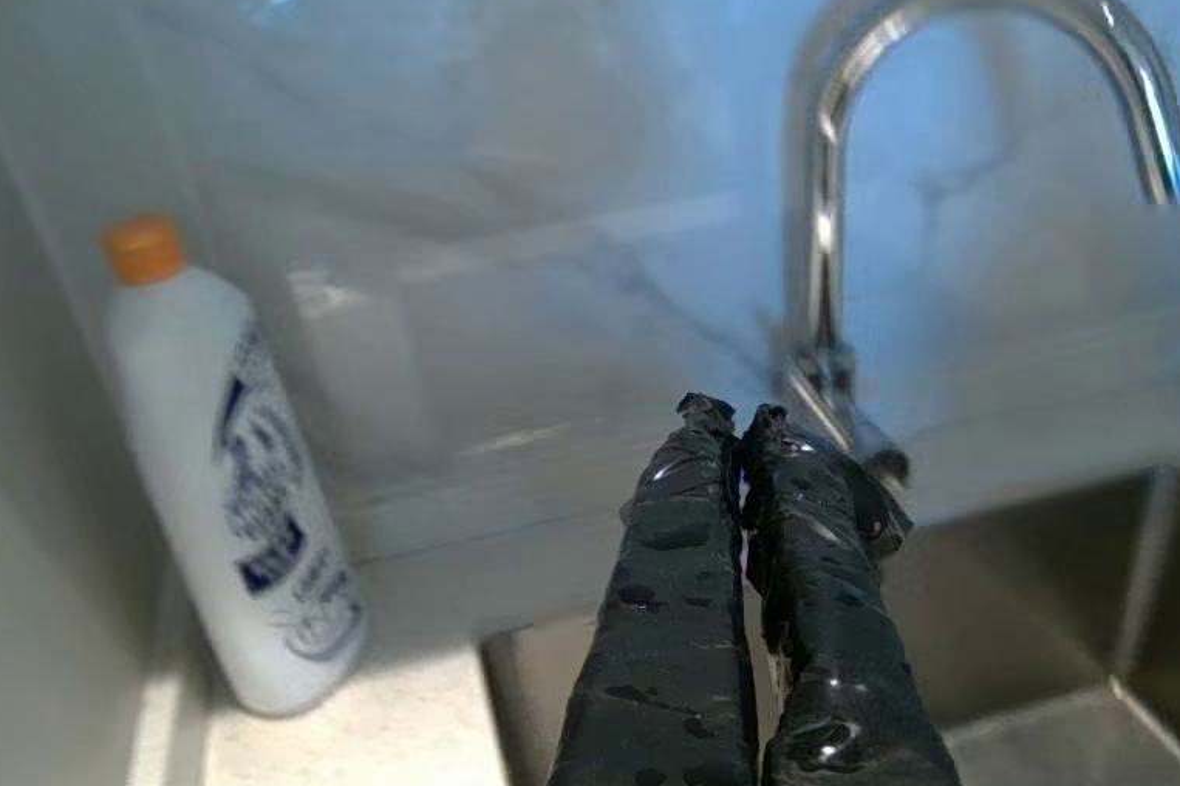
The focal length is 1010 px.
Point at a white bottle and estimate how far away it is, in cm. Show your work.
Location: (209, 423)
Edge pixels: (128, 220), (317, 700)
Span in the image = √((317 - 128)² + (700 - 220)²) = 516 px
Physical span ≈ 26.4 cm
Distance = focal length · physical span / span in the image = 1010 · 26.4 / 516 = 51.7 cm
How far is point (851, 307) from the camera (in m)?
0.672
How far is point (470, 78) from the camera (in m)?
0.540
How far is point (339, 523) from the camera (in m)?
0.651
